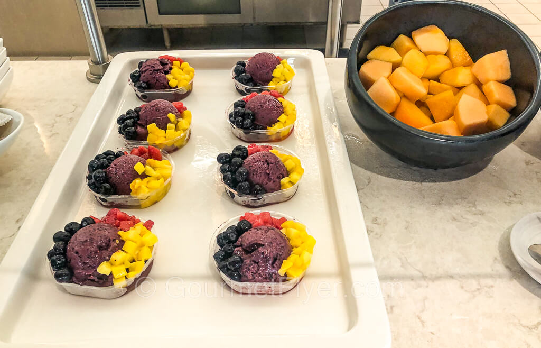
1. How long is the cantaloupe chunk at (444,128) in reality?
Roughly 4.2 centimeters
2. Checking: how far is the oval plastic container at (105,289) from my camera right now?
Roughly 61.3 centimeters
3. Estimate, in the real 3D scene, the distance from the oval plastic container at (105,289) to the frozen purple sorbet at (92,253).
Roughly 3.9 centimeters
